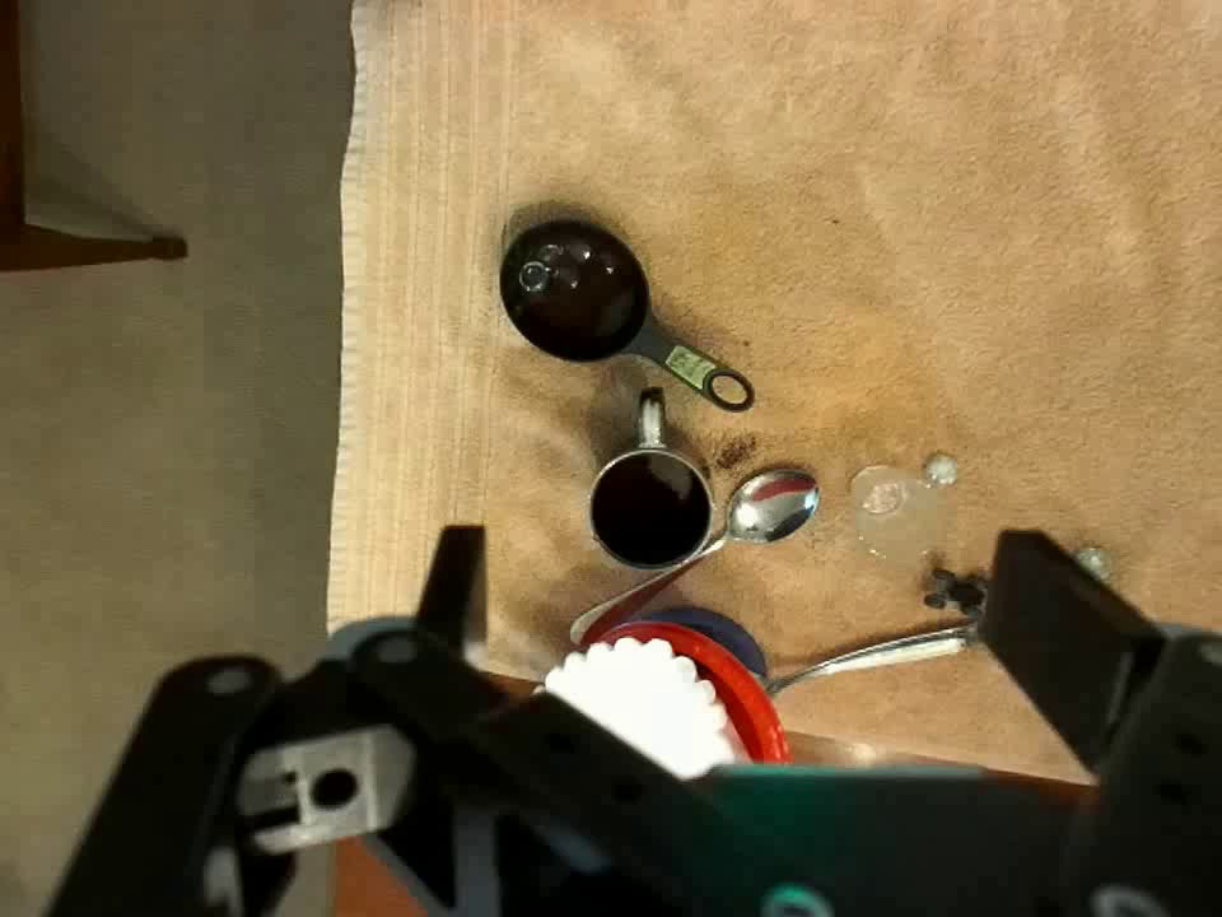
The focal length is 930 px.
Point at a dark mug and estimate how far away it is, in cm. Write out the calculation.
Location: (648, 494)
Edges: (589, 512), (690, 462)
Span in pixels = sqrt((690 - 589)^2 + (512 - 462)^2) = 113 px
Actual span ≈ 6.6 cm
Distance = focal length * actual span / span in pixels = 930 * 6.6 / 113 = 54.3 cm
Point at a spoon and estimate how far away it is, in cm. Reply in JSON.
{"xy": [779, 494], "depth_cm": 58.6}
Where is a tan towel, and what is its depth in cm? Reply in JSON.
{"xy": [988, 214], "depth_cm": 54.7}
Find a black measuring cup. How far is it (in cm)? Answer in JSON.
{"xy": [575, 294], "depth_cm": 58.5}
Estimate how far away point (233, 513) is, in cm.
154.8
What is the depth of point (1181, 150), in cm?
52.4
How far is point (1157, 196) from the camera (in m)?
0.53
